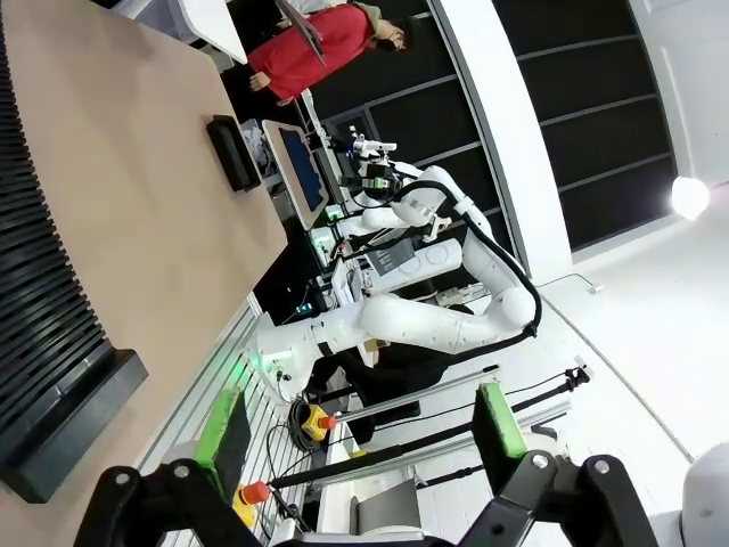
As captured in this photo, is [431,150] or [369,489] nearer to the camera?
[369,489]

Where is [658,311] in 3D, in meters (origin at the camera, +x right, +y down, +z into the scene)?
(2.933, 0.317, 3.368)

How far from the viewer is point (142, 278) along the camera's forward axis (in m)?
0.459

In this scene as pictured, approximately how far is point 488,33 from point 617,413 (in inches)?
158.53

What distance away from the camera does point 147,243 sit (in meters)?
0.490

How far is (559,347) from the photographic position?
12.149 ft

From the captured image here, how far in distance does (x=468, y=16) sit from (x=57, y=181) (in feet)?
15.589

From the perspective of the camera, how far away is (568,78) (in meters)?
4.207

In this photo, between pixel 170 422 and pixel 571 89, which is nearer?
pixel 170 422

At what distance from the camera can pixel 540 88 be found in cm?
428.0

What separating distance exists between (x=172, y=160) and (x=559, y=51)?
5086 millimetres

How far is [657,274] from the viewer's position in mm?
3895

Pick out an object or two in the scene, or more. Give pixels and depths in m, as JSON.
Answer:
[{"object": "slotted rack", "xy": [46, 309], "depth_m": 0.269}]

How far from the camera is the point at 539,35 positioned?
4.031 meters

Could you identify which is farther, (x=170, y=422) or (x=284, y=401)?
(x=284, y=401)

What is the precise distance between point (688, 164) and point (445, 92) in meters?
3.515

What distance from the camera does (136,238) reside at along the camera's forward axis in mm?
468

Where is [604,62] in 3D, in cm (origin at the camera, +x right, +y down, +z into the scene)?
(303.6, -274.9, 407.9)
